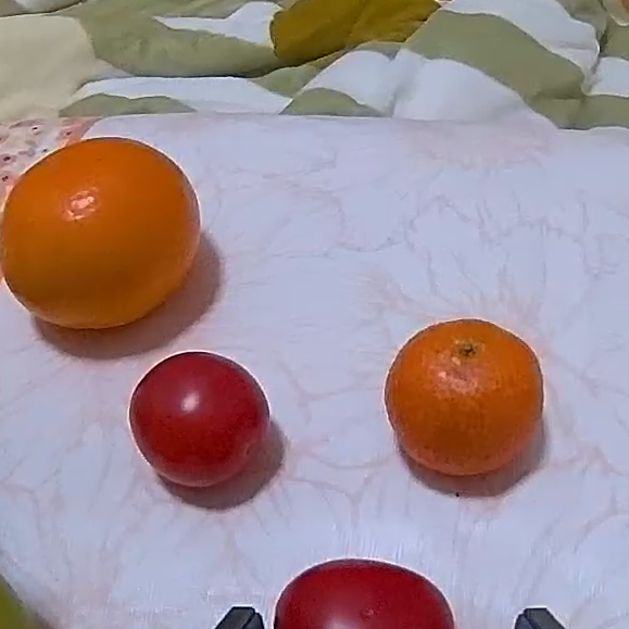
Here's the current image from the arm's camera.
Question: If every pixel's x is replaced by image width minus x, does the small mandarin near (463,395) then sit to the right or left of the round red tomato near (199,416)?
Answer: Left

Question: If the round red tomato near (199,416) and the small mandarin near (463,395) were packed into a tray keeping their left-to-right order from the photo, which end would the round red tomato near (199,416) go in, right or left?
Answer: Left

